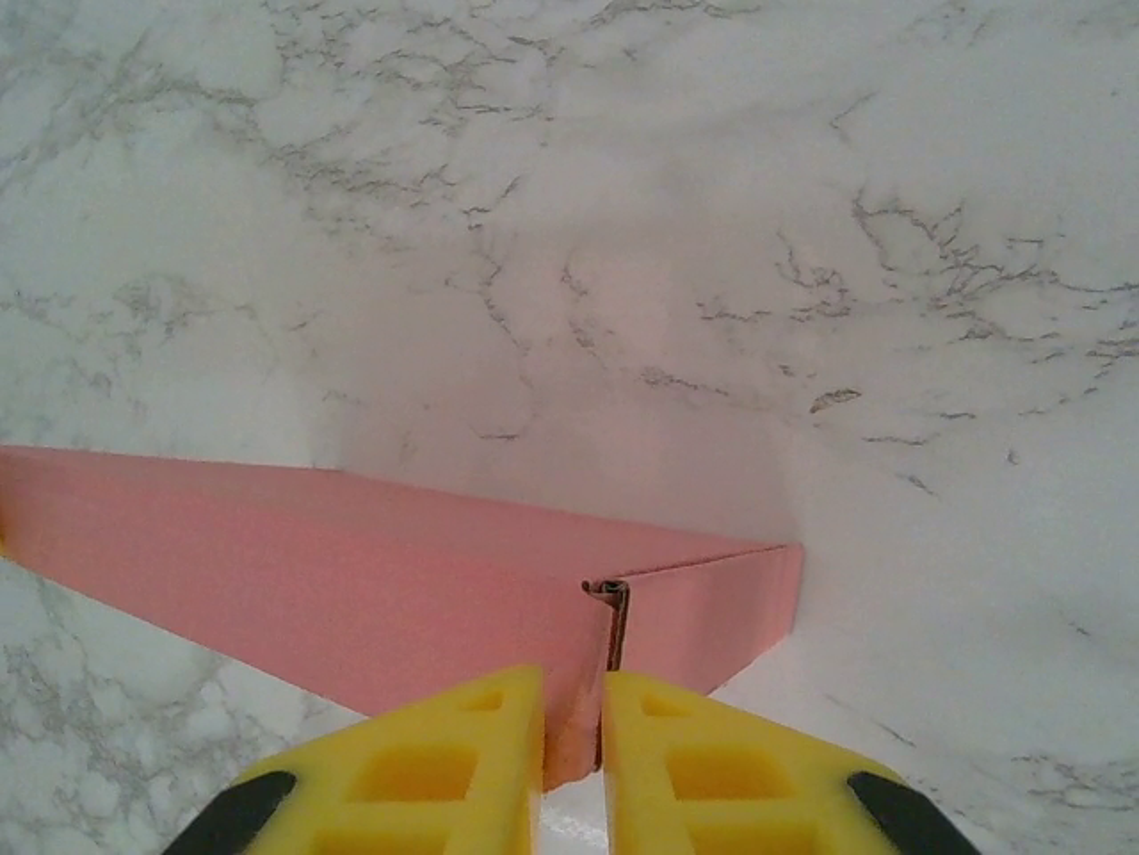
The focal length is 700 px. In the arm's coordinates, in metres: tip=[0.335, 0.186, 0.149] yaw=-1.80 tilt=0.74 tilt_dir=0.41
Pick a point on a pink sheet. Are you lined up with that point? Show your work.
Pink sheet: at (374, 592)
Where the gripper would land if lowered straight down: (676, 660)
Gap right in the image ≈ -0.041 m
Gap up in the image ≈ 0.012 m
Image right, in the arm's axes = (cos(yaw), sin(yaw)) = (cos(-1.80), sin(-1.80)) = (-0.227, -0.974)
Image up, in the arm's axes = (-sin(yaw), cos(yaw)) = (0.974, -0.227)
Move = gap right · image right + gap up · image up = -0.041 · (-0.227, -0.974) + 0.012 · (0.974, -0.227) = (0.021, 0.037) m
New position = tip + move = (0.335, 0.186) + (0.021, 0.037) = (0.356, 0.223) m
Distance to move = √(0.021² + 0.037²) = 0.043 m
Lined up (within 0.02 m)? 0.043 ≥ 0.02, so no
